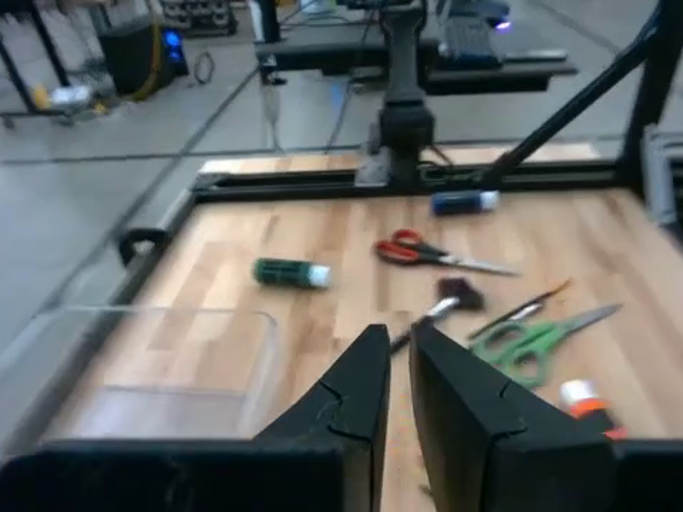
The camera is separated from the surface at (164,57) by 456 centimeters.
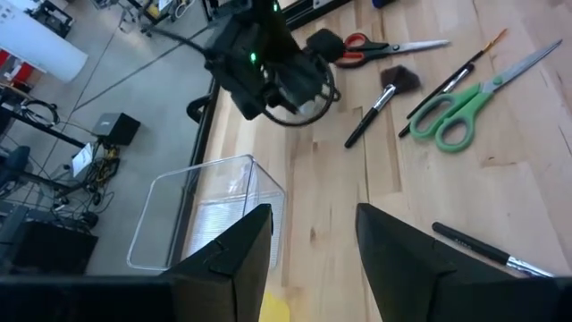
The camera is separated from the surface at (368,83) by 47 centimeters.
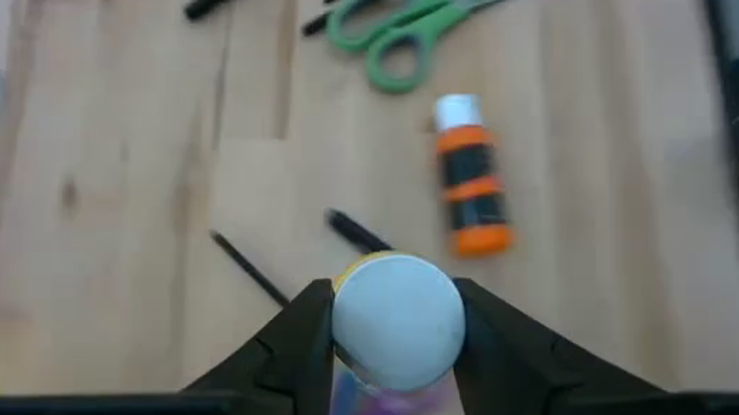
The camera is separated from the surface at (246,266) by 26 centimeters.
